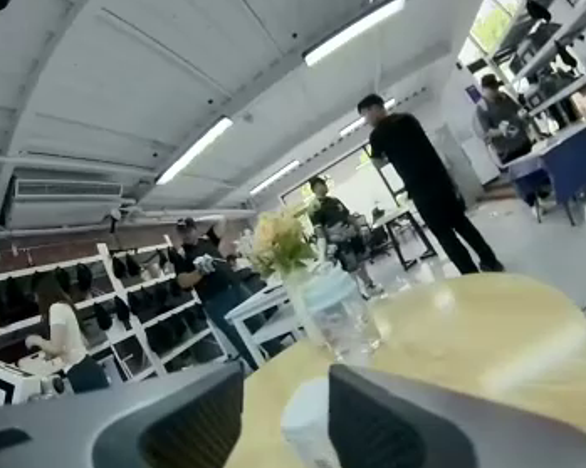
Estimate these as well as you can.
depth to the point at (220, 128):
2.6 m.
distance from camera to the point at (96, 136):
2.1 m.
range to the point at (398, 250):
3.4 m.
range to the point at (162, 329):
2.6 m.
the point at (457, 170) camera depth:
5.1 m.
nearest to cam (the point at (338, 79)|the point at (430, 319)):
The point at (430, 319).
